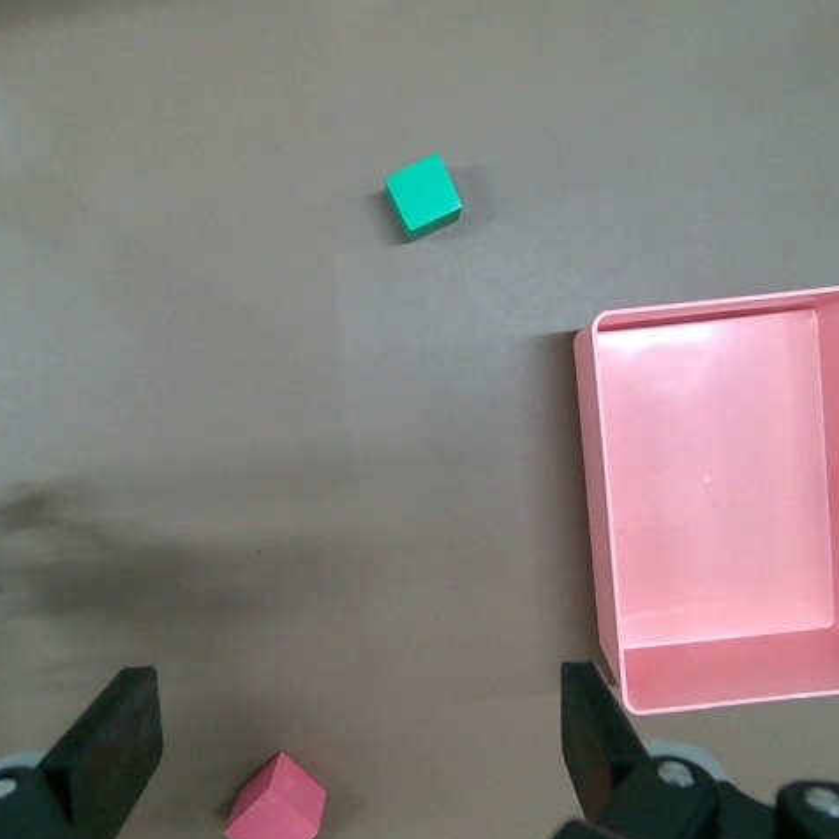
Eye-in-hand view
The camera depth at the green cube at pixel (423,194) is 55.9 centimeters.
The physical width of the green cube at pixel (423,194) comes out to 5.0 centimeters.
